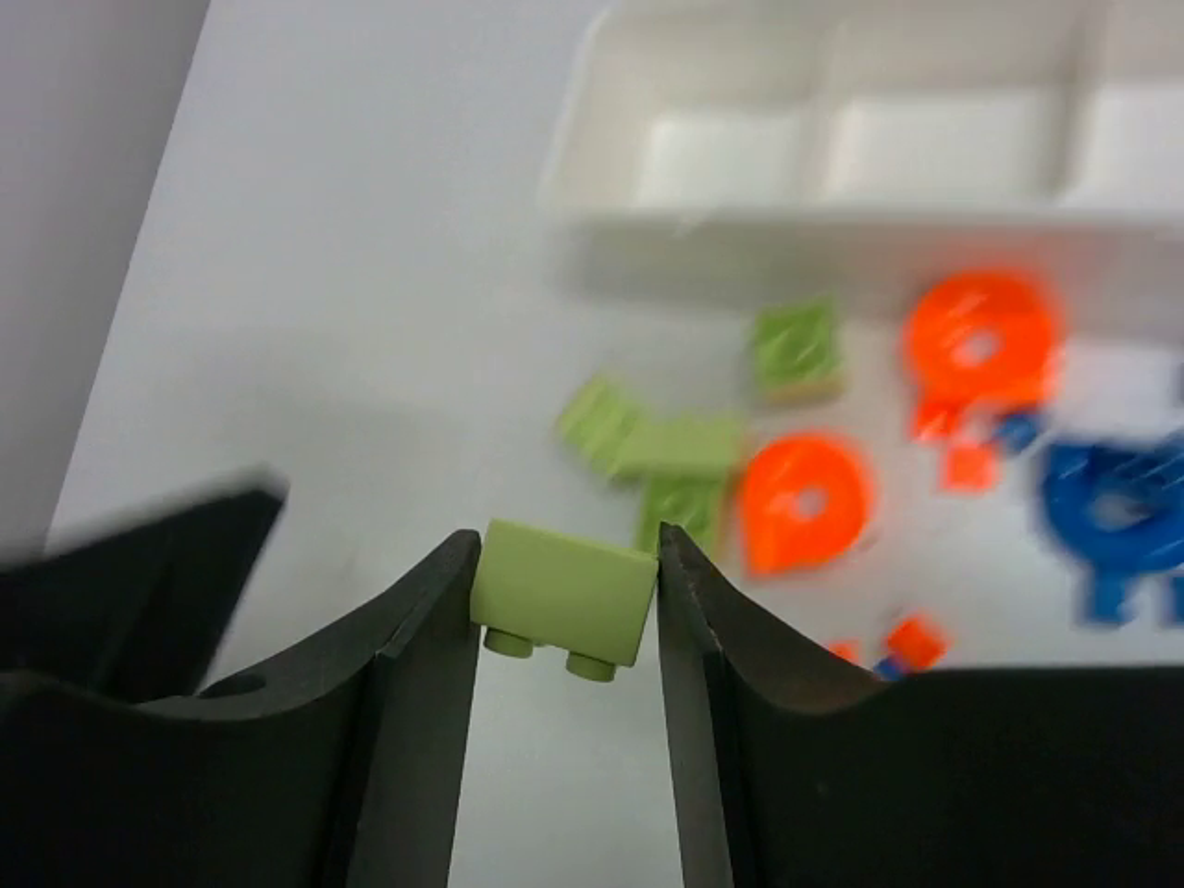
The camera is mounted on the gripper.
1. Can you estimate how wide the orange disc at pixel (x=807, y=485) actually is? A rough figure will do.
5 centimetres.
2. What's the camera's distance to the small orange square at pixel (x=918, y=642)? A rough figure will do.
25 centimetres.
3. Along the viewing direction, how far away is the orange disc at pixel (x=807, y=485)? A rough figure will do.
27 centimetres.
